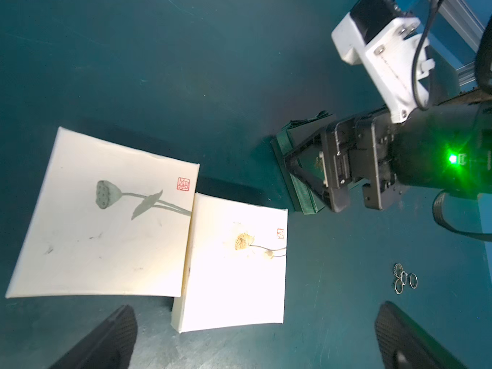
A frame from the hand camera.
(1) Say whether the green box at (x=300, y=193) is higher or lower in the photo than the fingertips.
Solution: higher
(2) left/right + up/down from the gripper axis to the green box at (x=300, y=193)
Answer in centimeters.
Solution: right: 4.5 cm, down: 5.1 cm
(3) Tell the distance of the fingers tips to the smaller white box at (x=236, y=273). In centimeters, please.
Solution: ~9.2 cm
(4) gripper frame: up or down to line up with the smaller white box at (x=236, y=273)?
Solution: down
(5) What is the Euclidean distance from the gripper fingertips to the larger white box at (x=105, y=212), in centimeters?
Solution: ~10.6 cm
